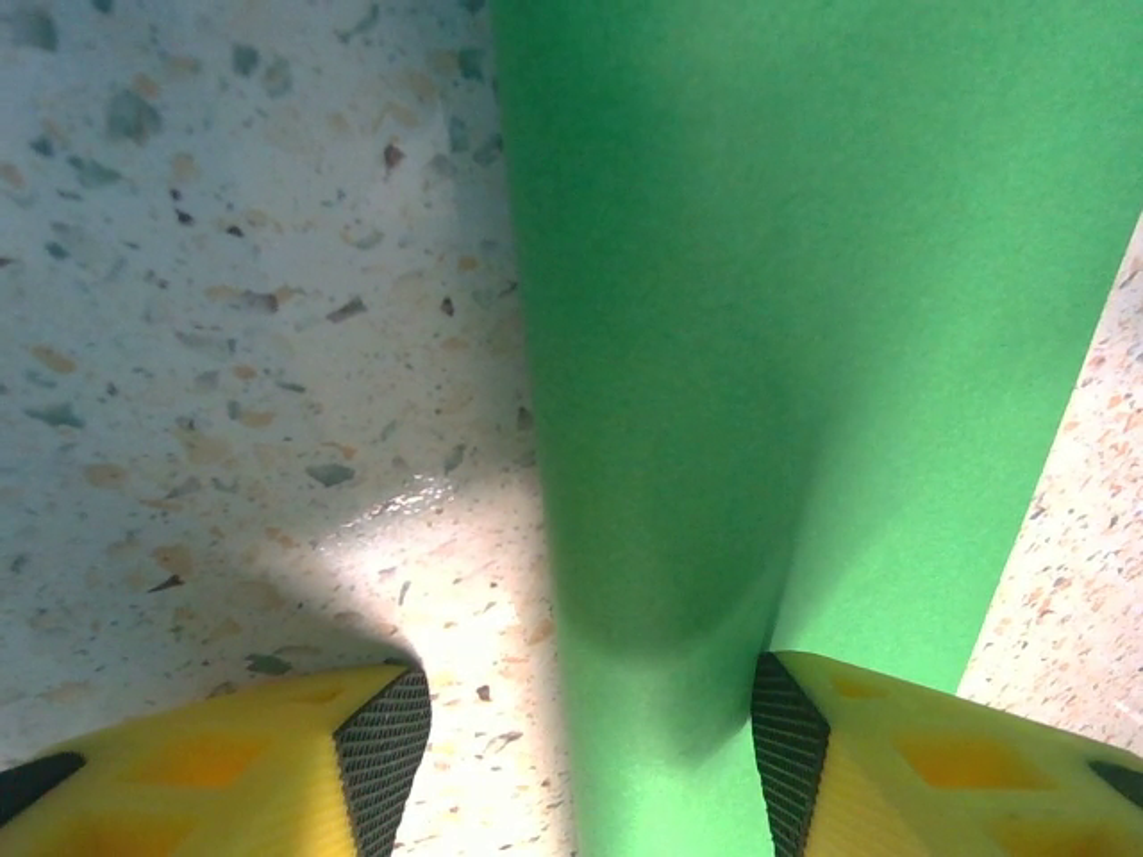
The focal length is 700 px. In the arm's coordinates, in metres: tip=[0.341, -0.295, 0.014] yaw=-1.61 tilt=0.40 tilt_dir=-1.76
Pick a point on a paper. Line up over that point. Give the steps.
Paper: at (788, 322)
Spot straight below the gripper: (573, 669)
Gap right in the image: about 0.025 m
Gap up in the image: about 0.048 m
Image right, in the arm's axes = (cos(yaw), sin(yaw)) = (cos(-1.61), sin(-1.61)) = (-0.039, -0.999)
Image up, in the arm's axes = (-sin(yaw), cos(yaw)) = (0.999, -0.039)
Move = gap right * image right + gap up * image up = 0.025 * (-0.039, -0.999) + 0.048 * (0.999, -0.039) = (0.047, -0.027) m
New position = tip + move = (0.341, -0.295) + (0.047, -0.027) = (0.388, -0.322) m
Length of the move = sqrt(0.047^2 + (-0.027)^2) = 0.054 m
Lined up already (within 0.02 m)? 0.054 >= 0.02, so no
